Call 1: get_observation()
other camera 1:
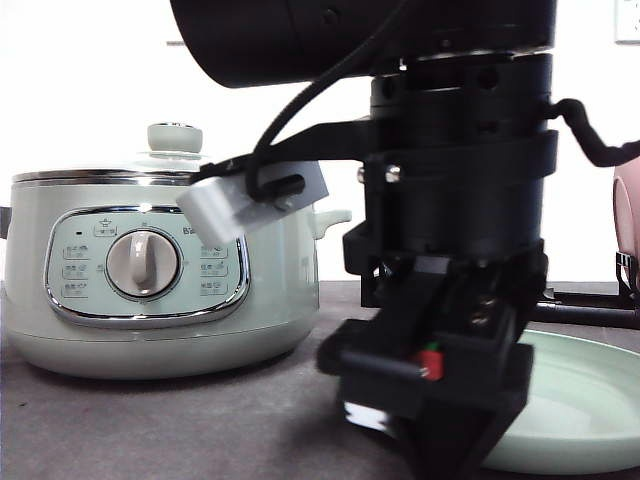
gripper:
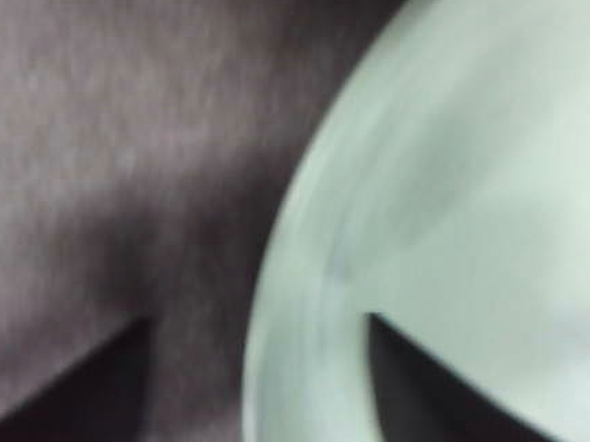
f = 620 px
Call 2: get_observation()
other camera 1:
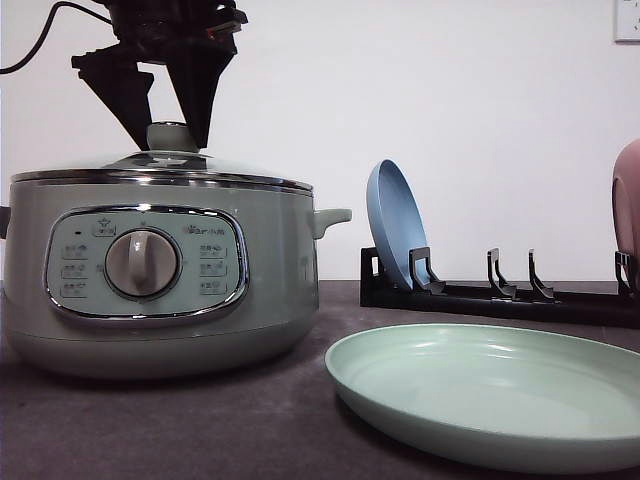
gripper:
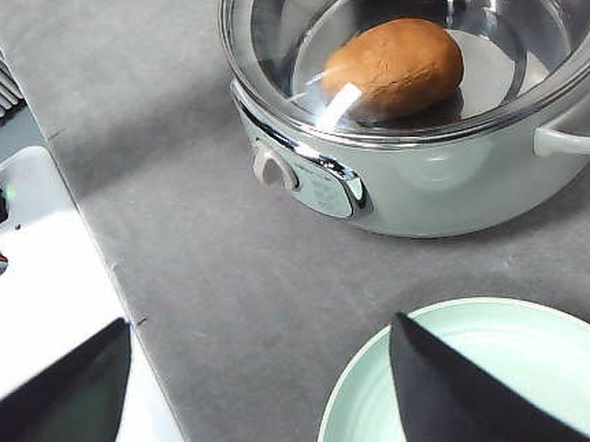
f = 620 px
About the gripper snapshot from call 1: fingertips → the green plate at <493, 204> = 0.06 m
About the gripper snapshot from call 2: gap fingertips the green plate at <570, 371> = 0.31 m
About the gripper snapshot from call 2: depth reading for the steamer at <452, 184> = 0.35 m
